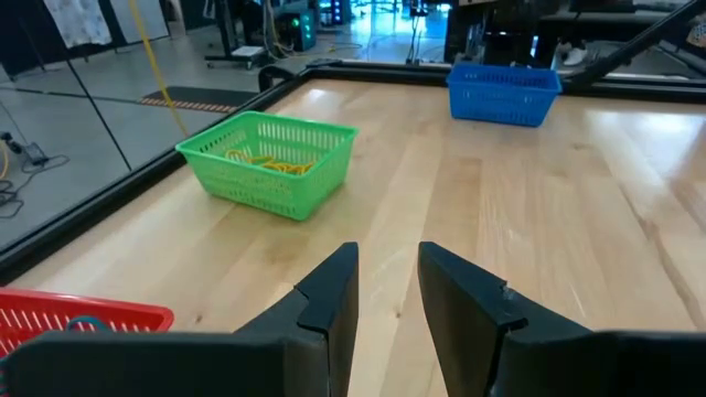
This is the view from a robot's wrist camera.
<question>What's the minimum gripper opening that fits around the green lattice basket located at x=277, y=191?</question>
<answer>Roughly 168 mm</answer>
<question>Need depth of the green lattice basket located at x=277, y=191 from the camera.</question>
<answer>Roughly 317 mm</answer>
